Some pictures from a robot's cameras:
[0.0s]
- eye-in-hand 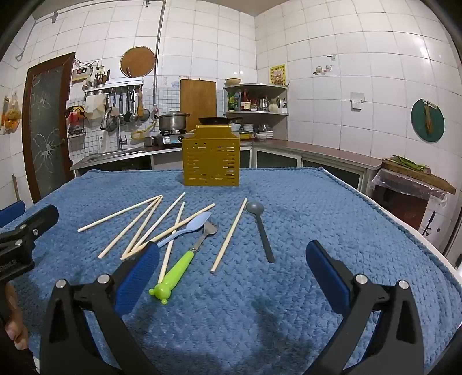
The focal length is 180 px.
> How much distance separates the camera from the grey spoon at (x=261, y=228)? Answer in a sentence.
That's 285 mm.
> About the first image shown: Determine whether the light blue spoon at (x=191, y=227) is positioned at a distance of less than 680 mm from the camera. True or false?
true
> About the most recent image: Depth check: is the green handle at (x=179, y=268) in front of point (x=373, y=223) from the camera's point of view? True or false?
true
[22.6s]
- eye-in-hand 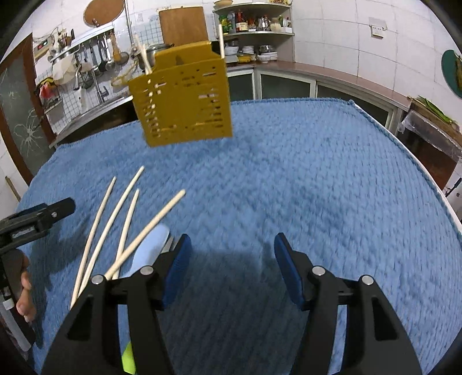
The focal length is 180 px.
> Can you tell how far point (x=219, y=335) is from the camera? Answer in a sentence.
It's 94 mm away.
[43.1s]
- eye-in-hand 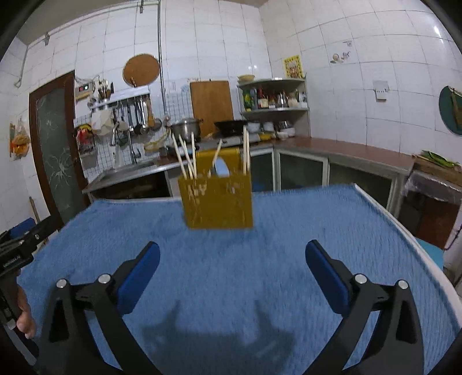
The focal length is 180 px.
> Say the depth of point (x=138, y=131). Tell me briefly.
Depth: 1336 mm.
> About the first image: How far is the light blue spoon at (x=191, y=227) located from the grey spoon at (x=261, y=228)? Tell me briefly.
116 mm or so.
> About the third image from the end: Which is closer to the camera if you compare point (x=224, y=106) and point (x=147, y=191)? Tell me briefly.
Going with point (x=147, y=191).
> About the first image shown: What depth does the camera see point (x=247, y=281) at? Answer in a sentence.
The depth is 184 mm.
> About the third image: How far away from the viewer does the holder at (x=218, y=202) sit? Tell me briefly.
Approximately 370 mm.
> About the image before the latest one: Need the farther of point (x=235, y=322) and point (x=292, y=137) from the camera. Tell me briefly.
Looks like point (x=292, y=137).
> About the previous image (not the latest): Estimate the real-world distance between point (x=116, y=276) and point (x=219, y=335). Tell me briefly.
Straight line: 105 mm.
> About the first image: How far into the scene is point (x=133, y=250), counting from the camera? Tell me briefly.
Approximately 216 mm.
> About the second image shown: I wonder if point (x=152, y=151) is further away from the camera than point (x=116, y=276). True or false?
true
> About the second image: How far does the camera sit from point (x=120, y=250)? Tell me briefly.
Around 146 mm.
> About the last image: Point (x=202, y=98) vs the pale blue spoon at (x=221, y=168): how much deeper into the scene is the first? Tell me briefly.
Around 1198 mm, I think.
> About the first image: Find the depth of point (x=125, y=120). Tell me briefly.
1315 mm from the camera.
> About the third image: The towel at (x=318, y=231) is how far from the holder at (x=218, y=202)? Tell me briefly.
223 mm
